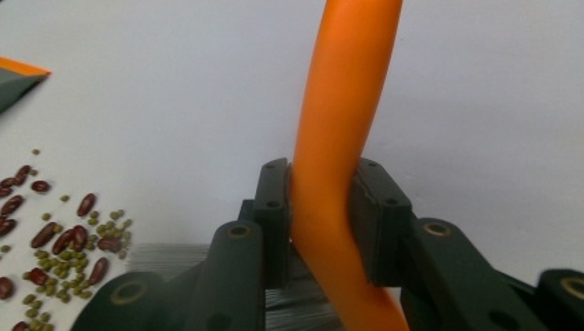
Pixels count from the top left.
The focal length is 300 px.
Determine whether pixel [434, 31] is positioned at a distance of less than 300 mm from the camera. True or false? True
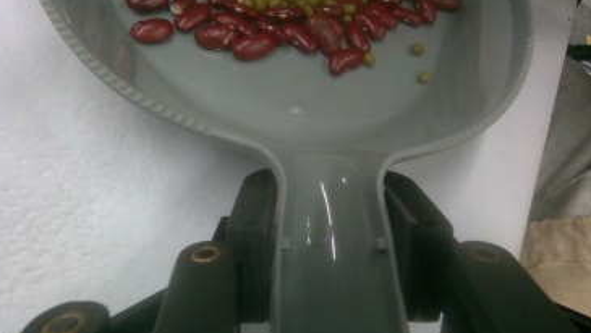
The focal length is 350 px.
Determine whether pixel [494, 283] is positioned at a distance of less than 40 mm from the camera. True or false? False
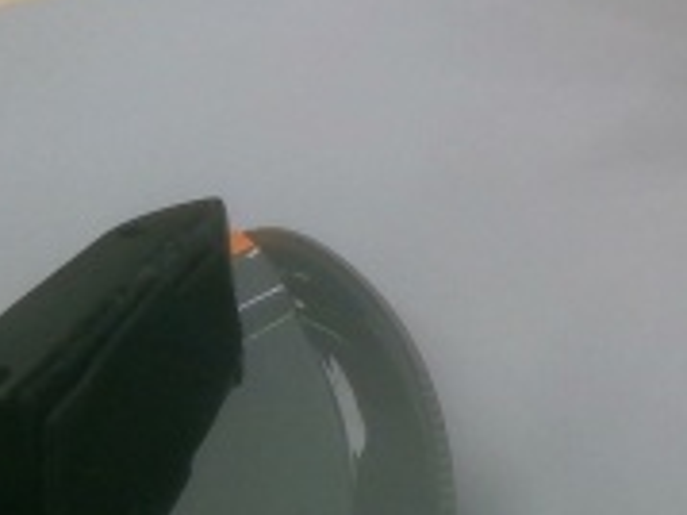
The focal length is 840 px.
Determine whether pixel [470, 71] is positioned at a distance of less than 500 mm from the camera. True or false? True
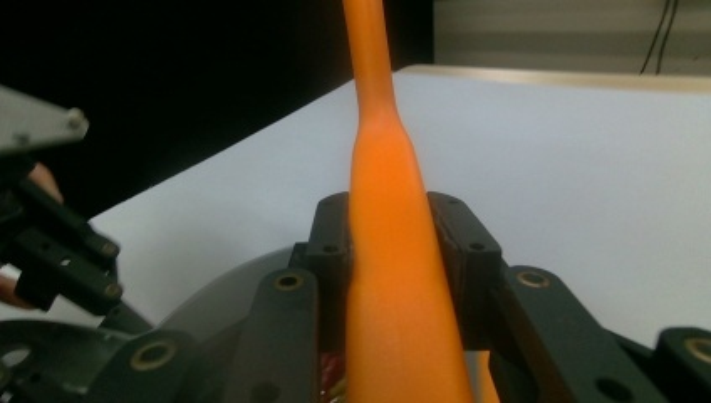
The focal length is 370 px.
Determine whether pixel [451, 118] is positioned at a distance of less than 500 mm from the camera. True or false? True
